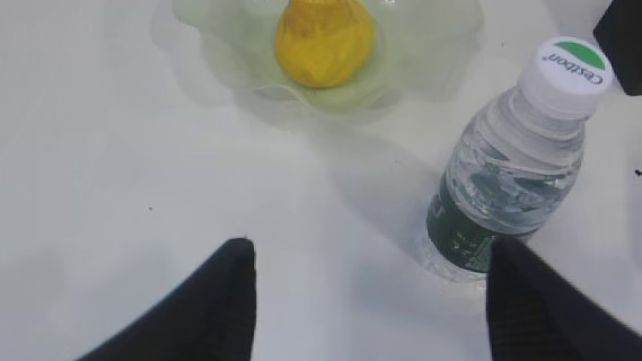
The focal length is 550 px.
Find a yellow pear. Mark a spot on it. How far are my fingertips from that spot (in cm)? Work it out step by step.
Where the fingertips would meet: pixel (373, 294), depth ≈ 12.0 cm
Yellow pear: pixel (324, 33), depth ≈ 37.0 cm
Forward = object depth - fingertip depth = 37.0 - 12.0 = 25.0 cm
Right of the fingertips ≈ -2.7 cm
Down from the fingertips ≈ -10.0 cm
Straight-line distance = sqrt(forward^2 + right^2 + down^2) = sqrt(25.0^2 + (-2.7)^2 + (-10.0)^2) = 27.1 cm
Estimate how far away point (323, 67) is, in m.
0.381
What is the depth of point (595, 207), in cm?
38.8
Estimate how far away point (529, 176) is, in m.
0.250
